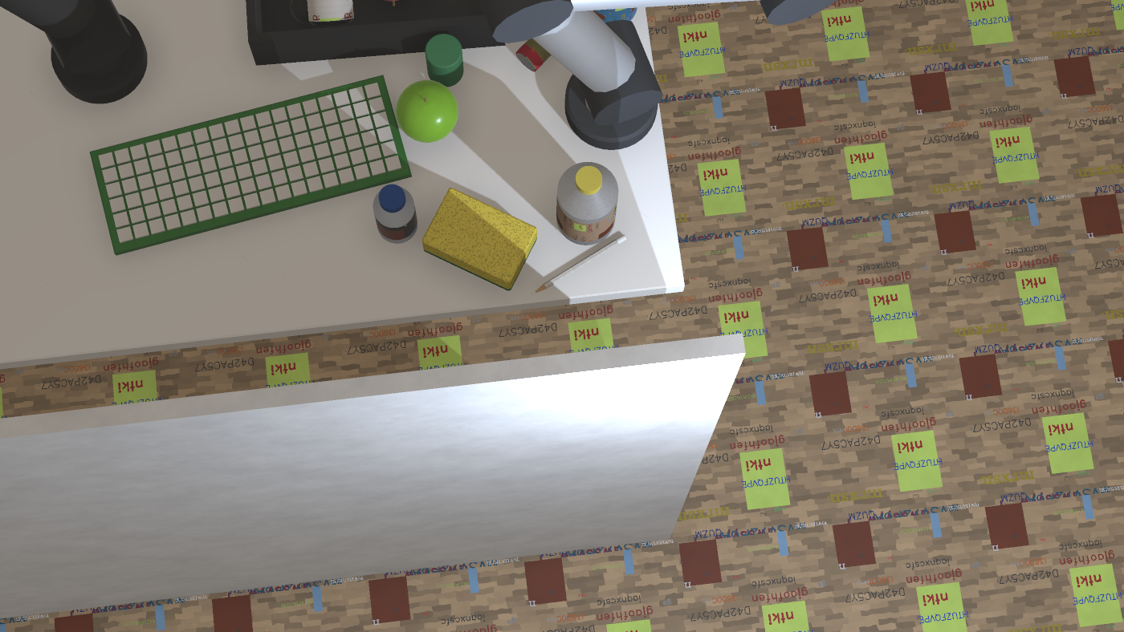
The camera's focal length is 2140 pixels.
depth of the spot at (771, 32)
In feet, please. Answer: about 11.3 ft
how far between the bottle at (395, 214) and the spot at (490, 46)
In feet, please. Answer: about 0.9 ft
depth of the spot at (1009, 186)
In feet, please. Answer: about 11.1 ft
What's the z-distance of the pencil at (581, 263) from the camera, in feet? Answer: about 8.2 ft
